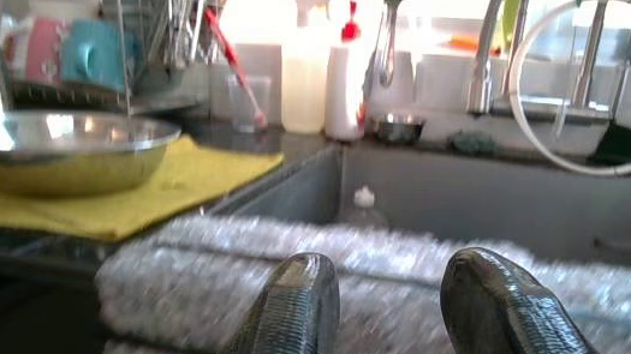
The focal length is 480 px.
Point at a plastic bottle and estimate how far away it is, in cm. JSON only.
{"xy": [347, 63], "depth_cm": 68.4}
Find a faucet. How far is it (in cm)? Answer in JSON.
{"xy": [478, 96], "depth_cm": 49.8}
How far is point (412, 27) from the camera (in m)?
0.721
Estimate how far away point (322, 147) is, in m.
0.675
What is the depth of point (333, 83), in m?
0.694
